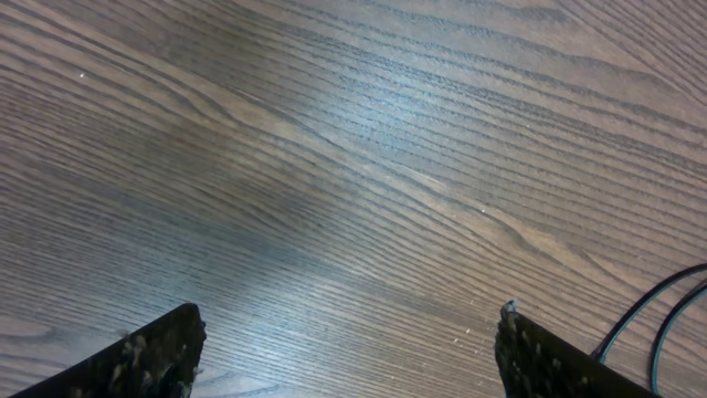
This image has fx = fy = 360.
**Question:** Tell me the distance between the surface at (49, 196) and the surface at (176, 124).
(A) 4 centimetres (B) 8 centimetres
**Answer:** (B)

**Question:** What's the distance from my viewpoint to the surface at (116, 126)?
(A) 26 centimetres (B) 18 centimetres (C) 36 centimetres
**Answer:** (B)

**Question:** How far apart, point to point, are the surface at (583, 115) and the surface at (116, 126)?
(A) 27 centimetres (B) 49 centimetres
**Answer:** (A)

